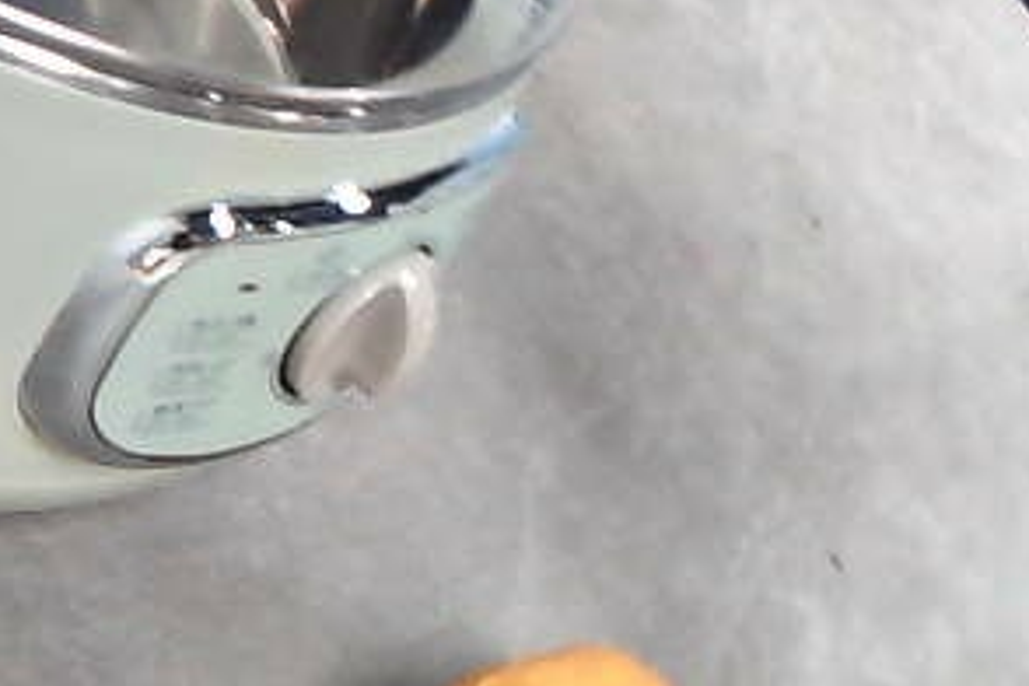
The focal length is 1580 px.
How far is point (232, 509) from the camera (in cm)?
39.0
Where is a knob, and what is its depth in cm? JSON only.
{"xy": [372, 330], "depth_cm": 31.7}
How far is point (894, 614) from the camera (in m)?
0.52
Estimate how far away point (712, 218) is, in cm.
60.0
